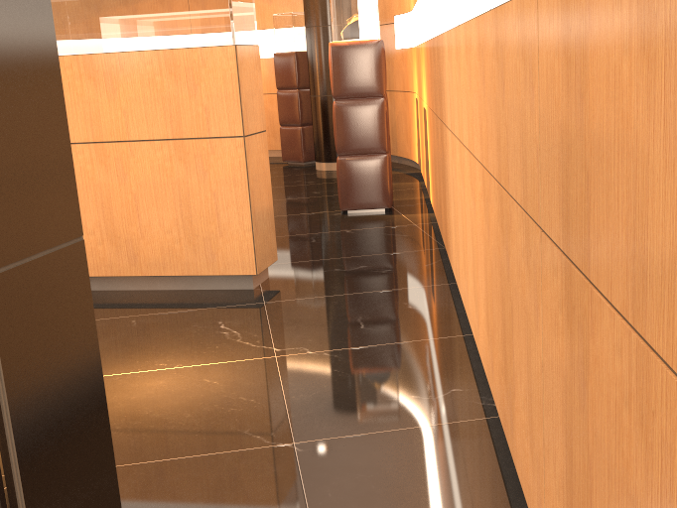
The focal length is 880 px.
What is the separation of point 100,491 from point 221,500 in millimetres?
590

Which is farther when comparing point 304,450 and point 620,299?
point 304,450

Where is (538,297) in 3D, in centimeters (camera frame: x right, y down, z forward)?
(46, 10, 201)

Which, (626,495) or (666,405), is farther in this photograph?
(626,495)

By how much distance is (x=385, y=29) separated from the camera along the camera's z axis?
37.0 ft

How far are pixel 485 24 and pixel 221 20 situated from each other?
259 centimetres

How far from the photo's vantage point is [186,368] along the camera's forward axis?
406 cm

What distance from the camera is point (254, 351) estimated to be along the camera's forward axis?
13.9ft

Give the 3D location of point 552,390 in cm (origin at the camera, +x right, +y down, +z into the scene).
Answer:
(47, 30, 189)

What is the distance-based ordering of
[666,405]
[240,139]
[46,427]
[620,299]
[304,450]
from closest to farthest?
[666,405] < [620,299] < [46,427] < [304,450] < [240,139]

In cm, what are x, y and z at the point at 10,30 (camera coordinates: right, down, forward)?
(-70, -48, 195)

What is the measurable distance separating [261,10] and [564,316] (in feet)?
39.1

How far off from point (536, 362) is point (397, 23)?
9351 millimetres

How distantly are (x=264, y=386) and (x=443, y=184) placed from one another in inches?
92.3

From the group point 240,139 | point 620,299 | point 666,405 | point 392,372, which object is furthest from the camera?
point 240,139

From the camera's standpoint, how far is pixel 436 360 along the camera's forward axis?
391 centimetres

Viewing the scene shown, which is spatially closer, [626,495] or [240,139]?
[626,495]

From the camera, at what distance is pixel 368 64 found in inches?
299

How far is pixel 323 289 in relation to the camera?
5.31 metres

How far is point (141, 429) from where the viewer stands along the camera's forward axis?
3399 mm

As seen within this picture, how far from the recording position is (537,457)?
7.07 ft

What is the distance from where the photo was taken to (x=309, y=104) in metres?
12.0

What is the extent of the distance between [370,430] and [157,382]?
114 centimetres
